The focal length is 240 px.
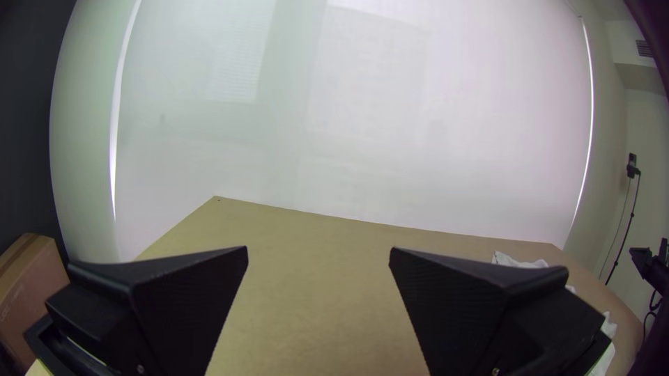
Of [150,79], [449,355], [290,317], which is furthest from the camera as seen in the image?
[150,79]

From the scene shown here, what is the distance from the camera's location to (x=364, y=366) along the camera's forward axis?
7.49 inches

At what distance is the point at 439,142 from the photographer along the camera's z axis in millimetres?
549

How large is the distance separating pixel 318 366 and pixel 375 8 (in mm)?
696

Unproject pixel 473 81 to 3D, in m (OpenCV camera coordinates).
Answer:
(0.421, -0.301, 0.507)

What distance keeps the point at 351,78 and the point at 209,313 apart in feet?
1.78

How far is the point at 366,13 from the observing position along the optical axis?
464 millimetres

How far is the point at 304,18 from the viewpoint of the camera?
466 mm

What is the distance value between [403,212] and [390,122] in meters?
0.23

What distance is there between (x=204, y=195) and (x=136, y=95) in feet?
1.21

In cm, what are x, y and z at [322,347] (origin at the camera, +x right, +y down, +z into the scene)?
(0.3, 16.3, 21.1)

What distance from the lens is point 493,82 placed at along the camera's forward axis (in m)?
0.51

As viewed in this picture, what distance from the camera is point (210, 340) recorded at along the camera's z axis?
0.07 meters

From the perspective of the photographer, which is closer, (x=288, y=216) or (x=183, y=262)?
(x=183, y=262)

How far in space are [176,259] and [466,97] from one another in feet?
2.25

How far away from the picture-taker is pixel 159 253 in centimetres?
29.4

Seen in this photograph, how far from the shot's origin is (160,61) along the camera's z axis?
0.47 m

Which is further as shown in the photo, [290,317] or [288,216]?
[288,216]

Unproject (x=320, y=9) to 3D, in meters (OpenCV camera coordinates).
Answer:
(0.004, -0.440, 0.460)

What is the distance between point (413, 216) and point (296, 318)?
0.45 m

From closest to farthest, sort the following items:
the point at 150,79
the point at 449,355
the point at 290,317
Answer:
1. the point at 449,355
2. the point at 290,317
3. the point at 150,79

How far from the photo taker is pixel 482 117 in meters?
0.53
